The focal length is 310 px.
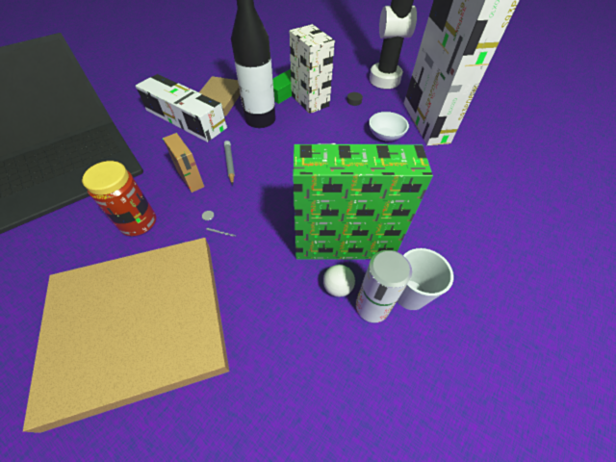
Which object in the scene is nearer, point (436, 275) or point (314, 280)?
point (436, 275)

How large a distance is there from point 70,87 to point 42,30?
640 millimetres

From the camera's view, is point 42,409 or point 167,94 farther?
point 167,94

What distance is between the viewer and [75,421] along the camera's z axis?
402mm

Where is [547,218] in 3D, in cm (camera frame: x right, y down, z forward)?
(46.2, -2.3, 60.4)

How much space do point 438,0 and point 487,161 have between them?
341 millimetres

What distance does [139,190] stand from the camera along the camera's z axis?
527 millimetres

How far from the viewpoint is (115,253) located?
0.549m

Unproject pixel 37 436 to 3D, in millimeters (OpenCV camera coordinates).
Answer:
(-342, 259, 394)

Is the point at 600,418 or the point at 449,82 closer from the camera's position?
the point at 600,418

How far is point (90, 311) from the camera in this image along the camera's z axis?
456mm

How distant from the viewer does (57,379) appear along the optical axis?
0.403 m

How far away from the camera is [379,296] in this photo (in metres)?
0.404

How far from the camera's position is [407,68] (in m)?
0.923

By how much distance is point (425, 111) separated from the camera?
27.99 inches

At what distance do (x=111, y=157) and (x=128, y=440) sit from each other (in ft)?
1.783

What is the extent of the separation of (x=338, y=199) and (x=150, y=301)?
0.315 meters
